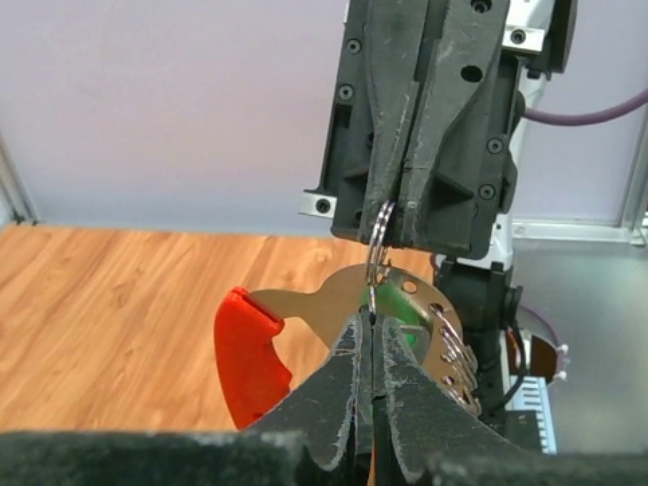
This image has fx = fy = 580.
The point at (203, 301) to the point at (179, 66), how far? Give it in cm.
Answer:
About 34.1 cm
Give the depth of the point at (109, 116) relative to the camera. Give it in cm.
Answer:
About 93.2 cm
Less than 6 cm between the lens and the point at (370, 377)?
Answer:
No
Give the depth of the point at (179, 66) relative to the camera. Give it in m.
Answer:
About 0.861 m
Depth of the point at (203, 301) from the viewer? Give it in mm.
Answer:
About 802 mm
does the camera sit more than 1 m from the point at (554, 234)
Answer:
No
